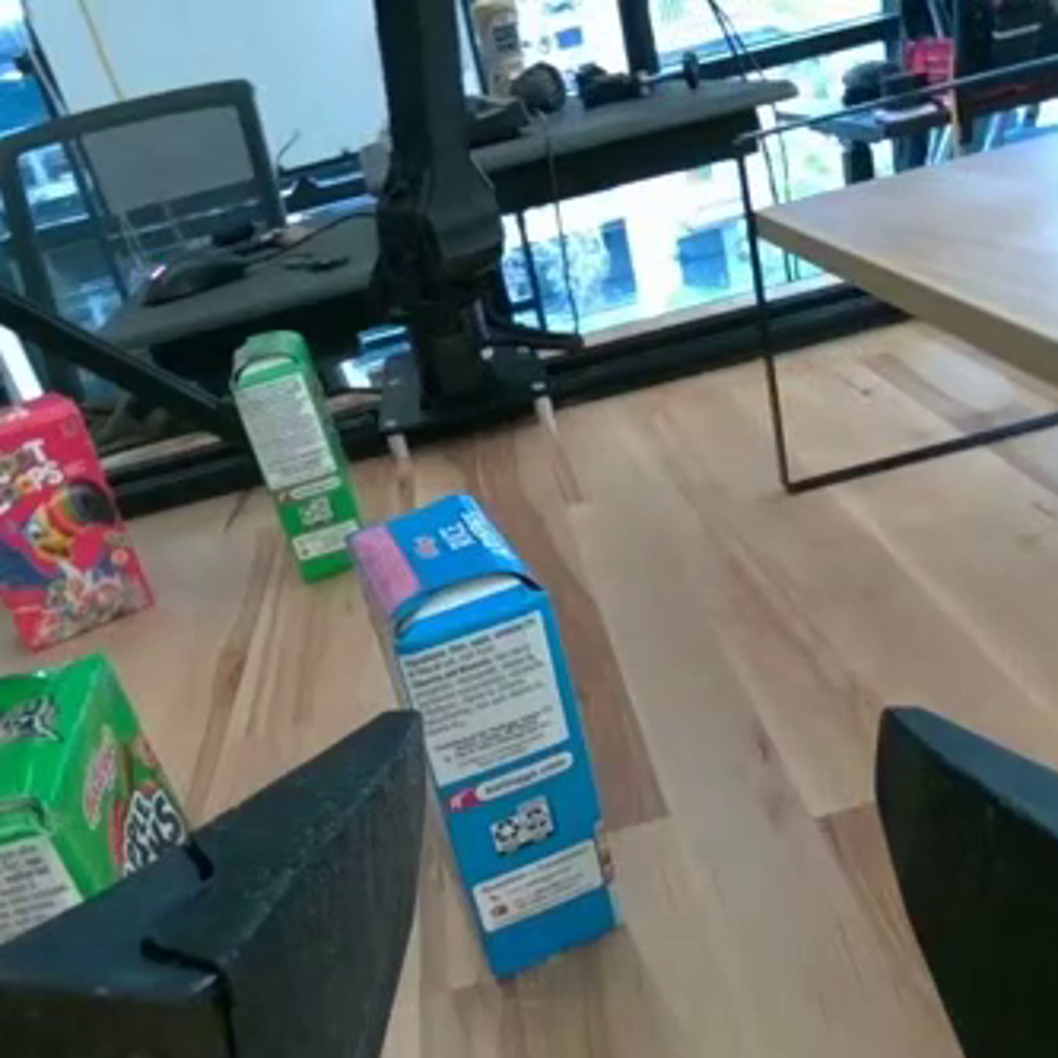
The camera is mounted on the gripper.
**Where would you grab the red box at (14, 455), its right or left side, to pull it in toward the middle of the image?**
right

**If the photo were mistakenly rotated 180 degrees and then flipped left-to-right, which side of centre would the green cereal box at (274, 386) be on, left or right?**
left

